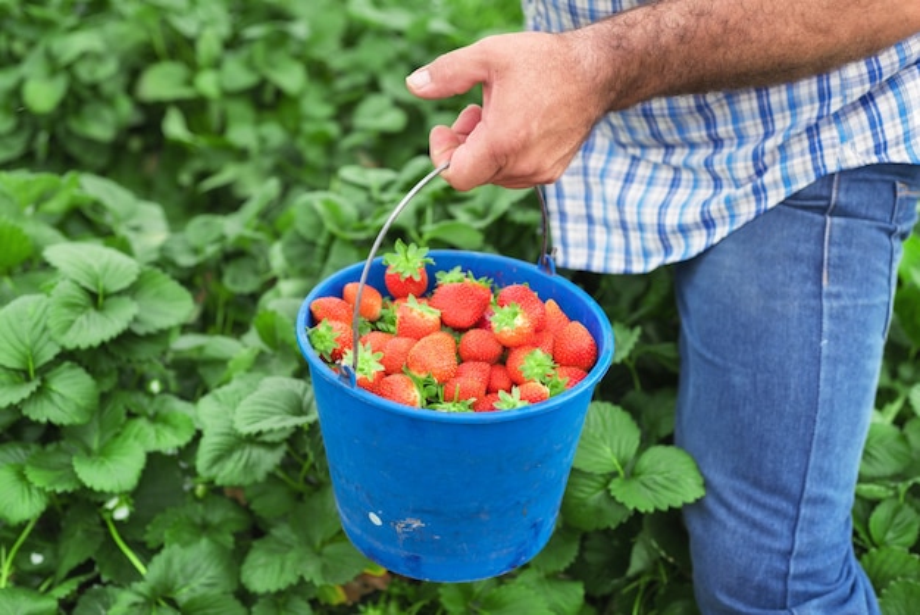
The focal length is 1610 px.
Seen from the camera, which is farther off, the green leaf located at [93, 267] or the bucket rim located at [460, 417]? green leaf
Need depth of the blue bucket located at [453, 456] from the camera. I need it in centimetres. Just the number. 119.5
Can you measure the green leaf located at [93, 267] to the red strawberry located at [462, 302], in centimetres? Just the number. 44.4
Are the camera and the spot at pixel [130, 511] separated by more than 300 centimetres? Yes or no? no
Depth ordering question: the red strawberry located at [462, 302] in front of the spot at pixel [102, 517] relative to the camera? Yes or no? yes
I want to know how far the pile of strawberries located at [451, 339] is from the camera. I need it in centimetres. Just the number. 124.8
